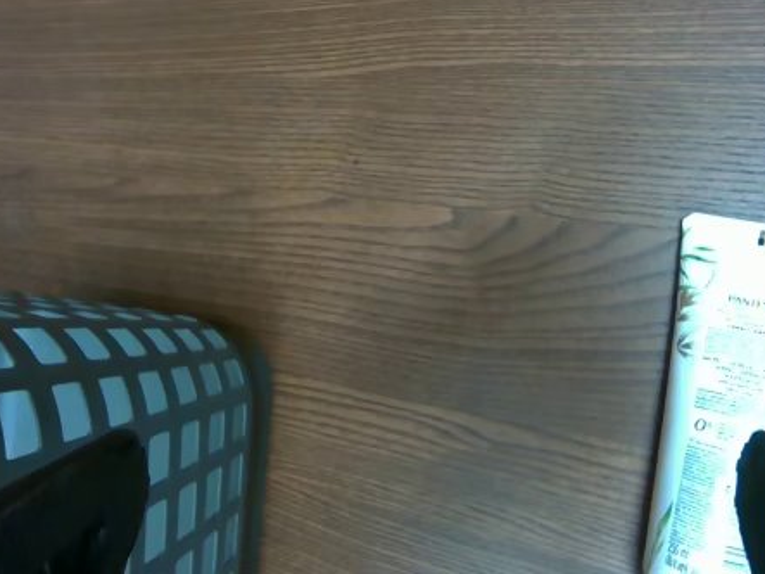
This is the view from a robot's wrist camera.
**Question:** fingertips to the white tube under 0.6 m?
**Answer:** Yep.

